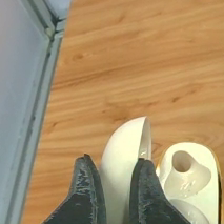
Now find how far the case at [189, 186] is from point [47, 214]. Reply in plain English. The estimated distance from the case at [189, 186] to point [47, 214] is 36.8 centimeters.
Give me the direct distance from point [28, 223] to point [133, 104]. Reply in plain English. From point [28, 223] to point [133, 104] it is 18.6 centimeters.
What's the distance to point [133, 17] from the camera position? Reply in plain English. Relative to the camera, point [133, 17] sits at a depth of 67.5 centimeters.
